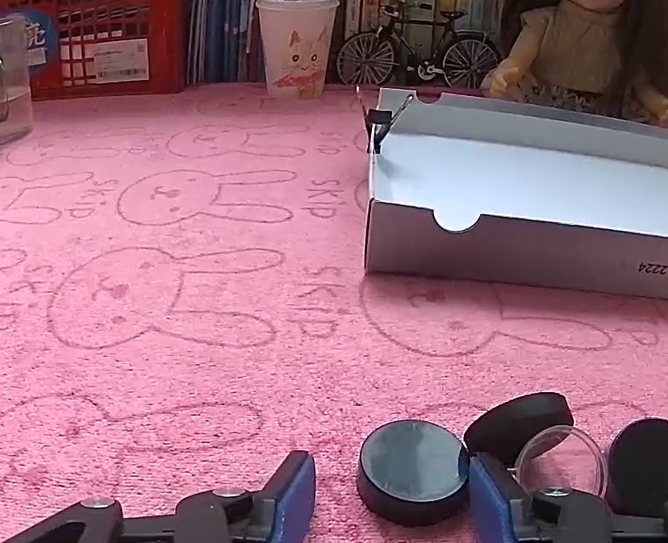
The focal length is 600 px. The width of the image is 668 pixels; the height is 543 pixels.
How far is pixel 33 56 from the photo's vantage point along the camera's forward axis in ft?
1.860

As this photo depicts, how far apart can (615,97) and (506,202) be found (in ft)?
0.821

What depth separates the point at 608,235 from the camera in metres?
0.254

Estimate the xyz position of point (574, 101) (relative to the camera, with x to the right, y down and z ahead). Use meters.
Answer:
(0.224, -0.166, 0.524)

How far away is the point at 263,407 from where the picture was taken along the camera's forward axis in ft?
0.661

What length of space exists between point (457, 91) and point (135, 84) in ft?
1.078

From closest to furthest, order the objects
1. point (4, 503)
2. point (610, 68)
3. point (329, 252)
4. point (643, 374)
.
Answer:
point (4, 503), point (643, 374), point (329, 252), point (610, 68)

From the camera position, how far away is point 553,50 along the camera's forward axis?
0.516m

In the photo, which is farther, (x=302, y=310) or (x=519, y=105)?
(x=519, y=105)

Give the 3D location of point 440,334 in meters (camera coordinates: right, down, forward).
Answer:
(0.043, 0.025, 0.242)

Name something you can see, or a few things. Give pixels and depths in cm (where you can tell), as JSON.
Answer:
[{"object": "crowded clear lid", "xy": [560, 457]}, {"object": "black puck", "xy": [413, 483], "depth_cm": 16.1}]

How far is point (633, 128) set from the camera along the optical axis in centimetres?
44.6

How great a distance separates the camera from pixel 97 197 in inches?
13.81

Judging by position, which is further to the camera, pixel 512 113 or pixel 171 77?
pixel 171 77

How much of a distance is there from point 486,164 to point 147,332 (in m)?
0.276

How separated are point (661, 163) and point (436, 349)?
34.5cm

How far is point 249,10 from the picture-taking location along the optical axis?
1.862 ft

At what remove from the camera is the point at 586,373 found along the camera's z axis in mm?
222
